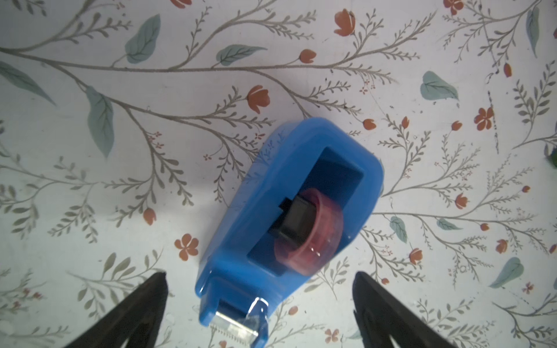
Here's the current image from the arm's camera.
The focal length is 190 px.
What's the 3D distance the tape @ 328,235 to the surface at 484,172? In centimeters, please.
About 14.5 centimeters.
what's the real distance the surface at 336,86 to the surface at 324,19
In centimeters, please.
About 3.8 centimeters.
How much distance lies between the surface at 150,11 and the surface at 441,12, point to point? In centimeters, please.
About 18.1 centimeters.
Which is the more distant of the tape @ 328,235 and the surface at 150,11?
The surface at 150,11.
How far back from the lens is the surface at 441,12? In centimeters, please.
About 12.6 centimeters.
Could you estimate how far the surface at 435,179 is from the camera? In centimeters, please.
About 13.9 centimeters.
